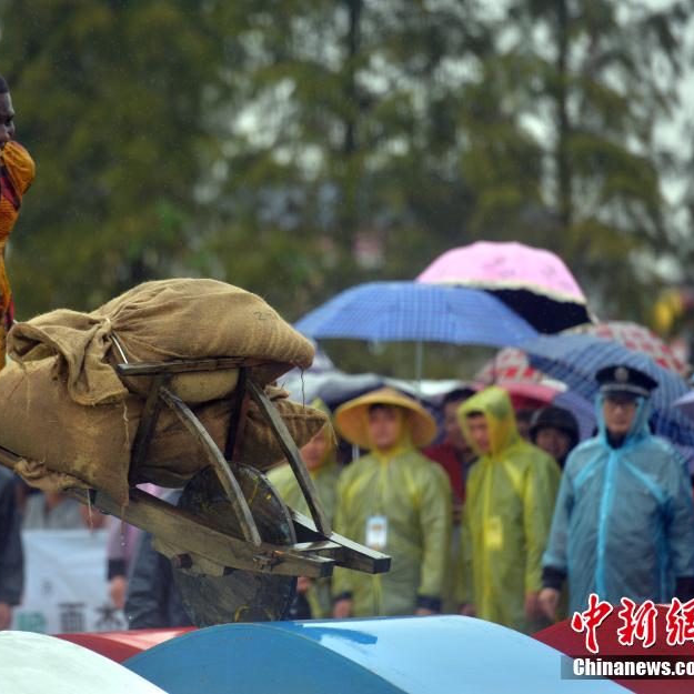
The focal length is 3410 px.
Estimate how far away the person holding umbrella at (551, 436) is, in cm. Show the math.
Edges: (533, 416), (576, 445)
Real size: about 29.9 cm
Size in the image = sqrt((576 - 533)^2 + (445 - 416)^2) = 52 px
Distance = focal length * real size / size in the image = 3410 * 29.9 / 52 = 1960.8 cm
